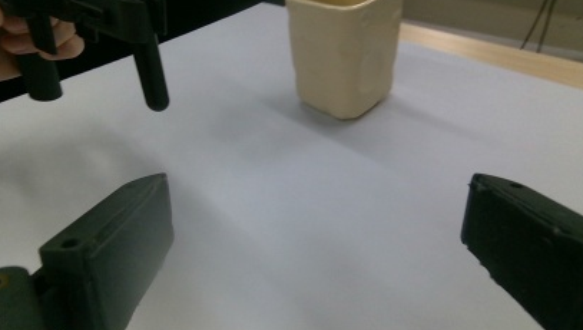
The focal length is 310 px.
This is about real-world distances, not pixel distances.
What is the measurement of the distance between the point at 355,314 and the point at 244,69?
1.082ft

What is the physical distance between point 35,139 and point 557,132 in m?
0.525

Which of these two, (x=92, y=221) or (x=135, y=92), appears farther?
(x=135, y=92)

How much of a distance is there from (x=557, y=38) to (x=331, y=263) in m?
1.403

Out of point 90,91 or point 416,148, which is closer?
point 416,148

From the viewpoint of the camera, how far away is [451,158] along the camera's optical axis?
0.256 m

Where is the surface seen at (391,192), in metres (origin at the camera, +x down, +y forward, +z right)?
(0.021, 0.238, 0.076)

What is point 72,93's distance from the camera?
0.422 m

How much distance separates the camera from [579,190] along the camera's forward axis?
220 millimetres

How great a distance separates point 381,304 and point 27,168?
1.174ft

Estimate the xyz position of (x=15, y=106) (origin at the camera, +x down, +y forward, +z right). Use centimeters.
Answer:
(-7.9, 41.6, -37.5)

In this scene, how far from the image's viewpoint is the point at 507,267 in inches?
3.02

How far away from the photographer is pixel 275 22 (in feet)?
1.709

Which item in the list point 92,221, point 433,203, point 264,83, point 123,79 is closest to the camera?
point 92,221

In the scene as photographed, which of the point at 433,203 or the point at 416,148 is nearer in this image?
the point at 433,203

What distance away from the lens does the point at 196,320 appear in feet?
0.611

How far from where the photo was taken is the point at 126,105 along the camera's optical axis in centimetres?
38.1

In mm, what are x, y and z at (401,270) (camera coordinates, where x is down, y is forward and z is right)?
(66, 194, 69)

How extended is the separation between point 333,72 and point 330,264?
159 millimetres

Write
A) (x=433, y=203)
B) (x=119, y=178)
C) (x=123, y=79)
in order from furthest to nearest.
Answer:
1. (x=123, y=79)
2. (x=119, y=178)
3. (x=433, y=203)

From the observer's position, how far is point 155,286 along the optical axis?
205mm

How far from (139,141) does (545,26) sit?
1.413 metres

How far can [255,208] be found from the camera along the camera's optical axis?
0.243 m
